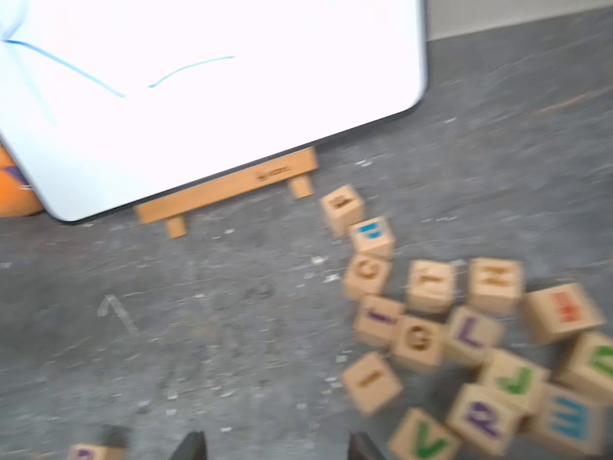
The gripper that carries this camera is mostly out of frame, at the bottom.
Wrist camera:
- the wooden stand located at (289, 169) alignment move from the tool axis: Right by 0.5 centimetres, then up by 2.4 centimetres.
